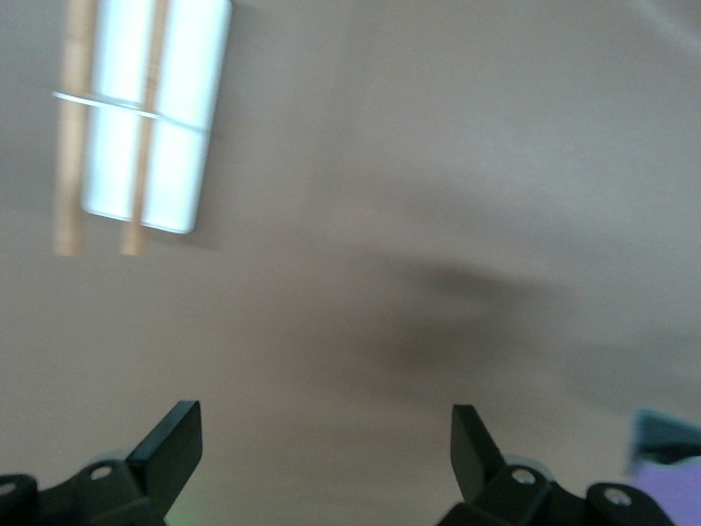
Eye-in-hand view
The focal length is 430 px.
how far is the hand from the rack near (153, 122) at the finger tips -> Roughly 294 mm.
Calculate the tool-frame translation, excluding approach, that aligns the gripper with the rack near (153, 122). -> Left by 152 mm / up by 164 mm.
